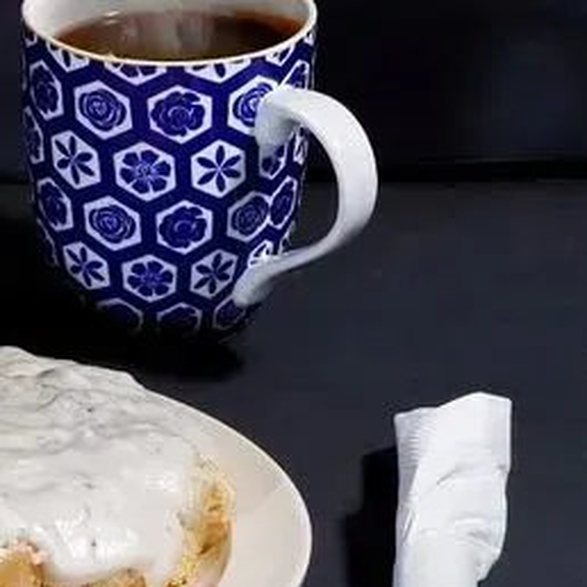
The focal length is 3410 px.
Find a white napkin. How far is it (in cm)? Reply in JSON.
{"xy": [447, 544], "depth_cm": 96.6}
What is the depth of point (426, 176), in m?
1.237
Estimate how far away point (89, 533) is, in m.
0.913
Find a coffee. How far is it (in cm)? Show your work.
Pixel: (178, 35)
Edge pixels: (58, 37), (299, 30)
Size in the image = √((299 - 58)² + (37 - 30)²) = 241 px
Physical size ≈ 7.7 cm
Depth = focal length · physical size / size in the image = 3410 · 7.7 / 241 = 109.0 cm
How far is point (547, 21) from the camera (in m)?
1.226
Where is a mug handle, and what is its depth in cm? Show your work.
Pixel: (344, 167)
Edge pixels: (260, 301), (331, 98)
Size in the image = √((331 - 260)² + (301 - 98)²) = 215 px
Physical size ≈ 6.6 cm
Depth = focal length · physical size / size in the image = 3410 · 6.6 / 215 = 104.7 cm
